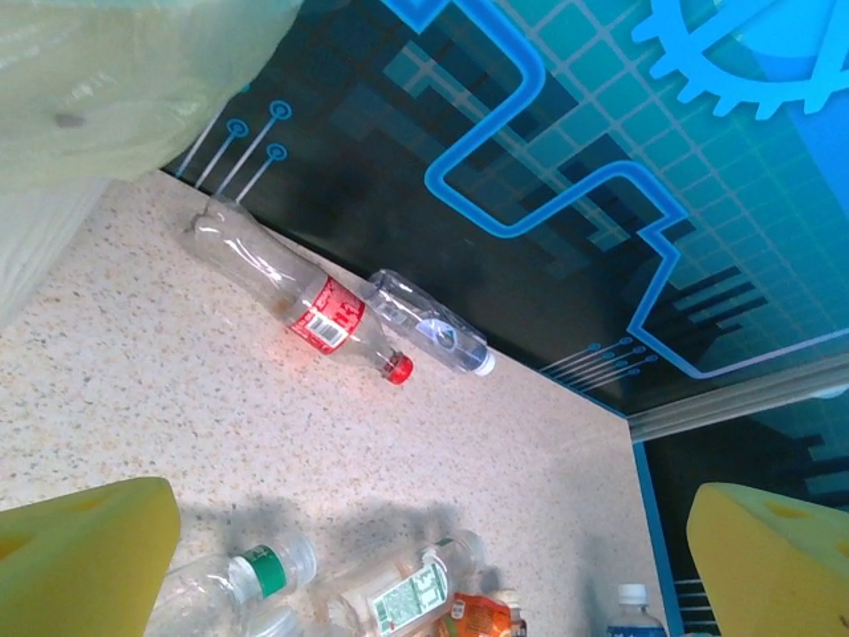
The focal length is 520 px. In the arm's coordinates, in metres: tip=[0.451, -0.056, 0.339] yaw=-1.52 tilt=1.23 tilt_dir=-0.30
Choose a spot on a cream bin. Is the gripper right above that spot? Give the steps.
Cream bin: pixel (106, 80)
Spot straight below the gripper: (31, 620)
Offset right in the picture ≈ -0.077 m, ignoring height (the point only appears right of the landing spot because of the viewpoint)
Offset up in the picture ≈ 0.092 m
Picture right, in the arm's axes = (cos(yaw), sin(yaw)) = (cos(-1.52), sin(-1.52)) = (0.051, -0.999)
Picture up, in the arm's axes = (-sin(yaw), cos(yaw)) = (0.999, 0.051)
Move = offset right × picture right + offset up × picture up = -0.077 × (0.051, -0.999) + 0.092 × (0.999, 0.051) = (0.088, 0.082) m
New position = tip + move = (0.451, -0.056) + (0.088, 0.082) = (0.539, 0.026) m
Distance to move = √(0.088² + 0.082²) = 0.120 m
Lined up (within 0.02 m)? 0.120 ≥ 0.02, so no
